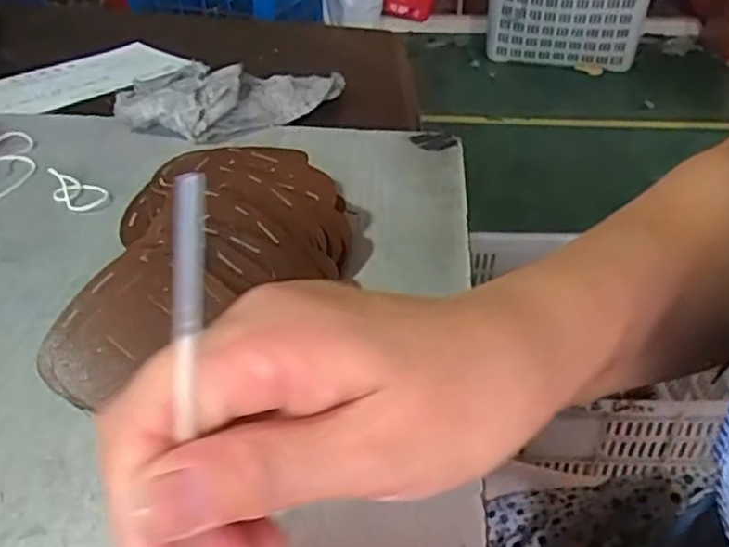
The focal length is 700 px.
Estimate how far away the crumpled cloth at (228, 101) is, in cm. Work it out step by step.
Opposite edges: (120, 91), (333, 99)
Real size ≈ 15.4 cm
Size in pixels = sqrt((333 - 120)^2 + (99 - 91)^2) = 213 px
Depth = focal length * real size / size in pixels = 700 * 15.4 / 213 = 50.6 cm
